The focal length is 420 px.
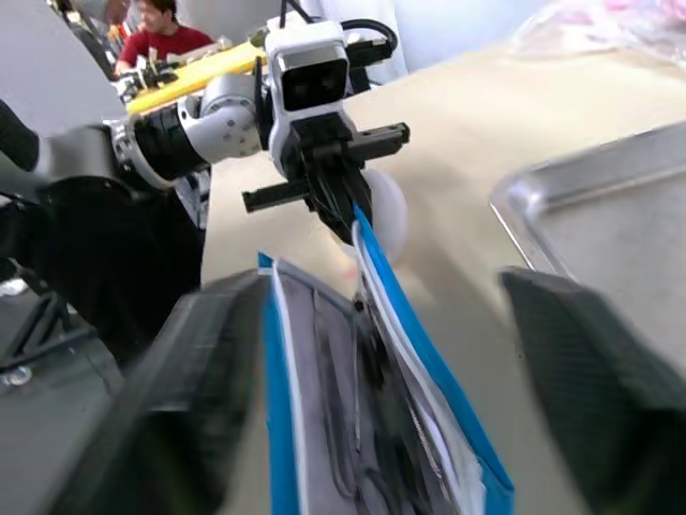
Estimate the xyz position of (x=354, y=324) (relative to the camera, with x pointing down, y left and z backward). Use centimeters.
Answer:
(3.9, -0.6, -23.5)

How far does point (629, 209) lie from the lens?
0.906ft

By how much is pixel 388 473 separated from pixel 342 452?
0.077 ft

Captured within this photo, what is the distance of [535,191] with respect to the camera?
1.030 feet

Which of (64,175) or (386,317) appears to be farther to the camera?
(64,175)

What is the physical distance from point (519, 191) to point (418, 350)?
22.0 centimetres

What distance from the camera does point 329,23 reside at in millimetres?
261

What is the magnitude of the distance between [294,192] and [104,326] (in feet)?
2.45

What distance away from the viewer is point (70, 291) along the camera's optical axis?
0.81 metres

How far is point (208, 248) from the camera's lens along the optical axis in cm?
42.2

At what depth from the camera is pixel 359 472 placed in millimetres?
168

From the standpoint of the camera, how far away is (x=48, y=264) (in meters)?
0.77

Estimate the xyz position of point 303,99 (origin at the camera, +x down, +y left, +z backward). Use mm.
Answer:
(-102, 26, -276)

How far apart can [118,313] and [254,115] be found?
2.206 ft

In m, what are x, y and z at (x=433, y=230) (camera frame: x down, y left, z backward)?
(-0.018, -0.069, -0.321)

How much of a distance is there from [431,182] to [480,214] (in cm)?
8.0

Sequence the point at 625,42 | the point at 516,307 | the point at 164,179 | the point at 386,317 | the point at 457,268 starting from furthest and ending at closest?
1. the point at 625,42
2. the point at 164,179
3. the point at 457,268
4. the point at 386,317
5. the point at 516,307

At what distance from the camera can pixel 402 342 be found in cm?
14.9

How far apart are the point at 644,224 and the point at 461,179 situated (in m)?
0.15

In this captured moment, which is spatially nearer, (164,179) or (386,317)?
(386,317)

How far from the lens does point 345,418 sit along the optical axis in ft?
0.59

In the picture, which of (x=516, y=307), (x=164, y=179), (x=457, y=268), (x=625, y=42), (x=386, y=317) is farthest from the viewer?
(x=625, y=42)

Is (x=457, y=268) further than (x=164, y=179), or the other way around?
(x=164, y=179)
